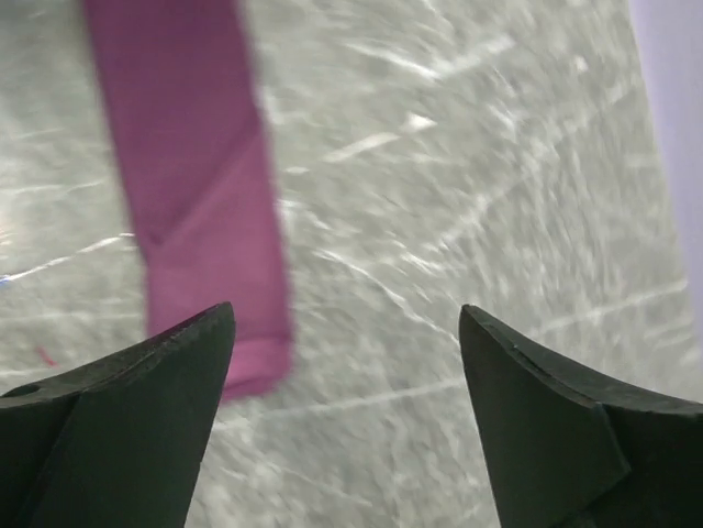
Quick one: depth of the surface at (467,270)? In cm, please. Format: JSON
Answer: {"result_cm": 36.2}
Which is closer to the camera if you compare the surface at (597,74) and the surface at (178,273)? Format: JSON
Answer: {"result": "surface at (178,273)"}
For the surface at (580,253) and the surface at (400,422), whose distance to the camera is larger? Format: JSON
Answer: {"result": "surface at (580,253)"}
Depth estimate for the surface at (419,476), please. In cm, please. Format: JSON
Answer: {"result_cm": 35.2}
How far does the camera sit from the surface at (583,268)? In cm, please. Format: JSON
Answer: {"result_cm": 42.3}
